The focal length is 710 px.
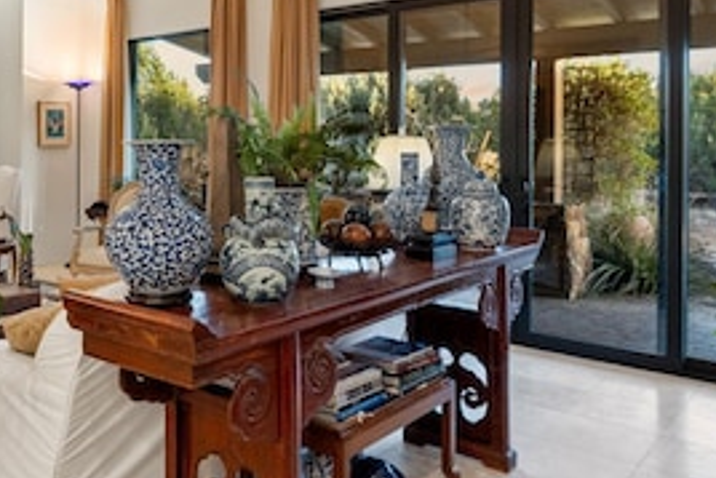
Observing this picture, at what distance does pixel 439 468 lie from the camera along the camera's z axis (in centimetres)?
311

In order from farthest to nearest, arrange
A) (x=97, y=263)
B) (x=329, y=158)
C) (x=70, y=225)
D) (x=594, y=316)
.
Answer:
1. (x=70, y=225)
2. (x=97, y=263)
3. (x=594, y=316)
4. (x=329, y=158)

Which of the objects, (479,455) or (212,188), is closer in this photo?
(212,188)

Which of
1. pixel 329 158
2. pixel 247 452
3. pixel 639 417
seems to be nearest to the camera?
pixel 247 452

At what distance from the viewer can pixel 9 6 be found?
649cm

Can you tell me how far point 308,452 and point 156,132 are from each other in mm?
5110

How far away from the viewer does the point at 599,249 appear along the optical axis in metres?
4.81

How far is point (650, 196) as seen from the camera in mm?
4627

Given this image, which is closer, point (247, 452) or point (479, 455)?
point (247, 452)

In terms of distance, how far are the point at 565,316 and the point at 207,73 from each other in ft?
11.8

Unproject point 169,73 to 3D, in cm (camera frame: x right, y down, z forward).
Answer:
(-189, -165, 671)

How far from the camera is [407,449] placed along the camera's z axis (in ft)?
10.7

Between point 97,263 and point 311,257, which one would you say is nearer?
point 311,257

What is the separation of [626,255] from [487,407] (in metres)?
1.96

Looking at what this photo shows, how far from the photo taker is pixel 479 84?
502cm

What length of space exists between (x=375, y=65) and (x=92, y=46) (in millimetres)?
3410

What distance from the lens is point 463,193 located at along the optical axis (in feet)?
9.80

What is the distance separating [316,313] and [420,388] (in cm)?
90

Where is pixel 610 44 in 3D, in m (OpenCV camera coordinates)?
(1.44, -1.20, 4.61)

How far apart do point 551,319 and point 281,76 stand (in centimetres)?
258

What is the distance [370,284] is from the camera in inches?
85.9

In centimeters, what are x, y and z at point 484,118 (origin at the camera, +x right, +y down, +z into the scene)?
(79, -84, 503)

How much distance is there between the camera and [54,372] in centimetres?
194
